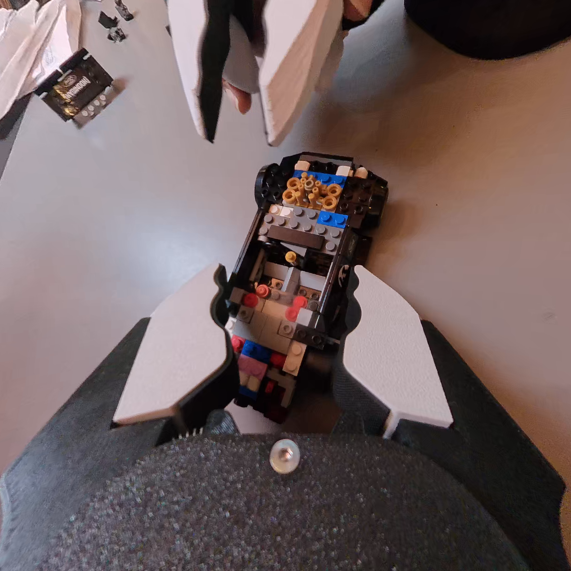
The direct distance between the roofless black brick-built toy car at (309, 253) and the grey tabletop at (120, 227) works out to 16.9 centimetres.
A string stretched from point (164, 160) to point (0, 245) would measure 18.0 centimetres.
Of the grey tabletop at (120, 227) and the roofless black brick-built toy car at (309, 253), the more remote from the camera is the grey tabletop.
The distance between the camera and point (430, 171) comes out to 15.7 centimetres.
Of point (164, 160) and point (211, 422), the one farther from the camera is point (164, 160).
Comparing point (356, 52) and point (0, 245), the smaller distance from the camera belongs to point (356, 52).
The z-distance from the camera to point (375, 216) is 13.7 centimetres.
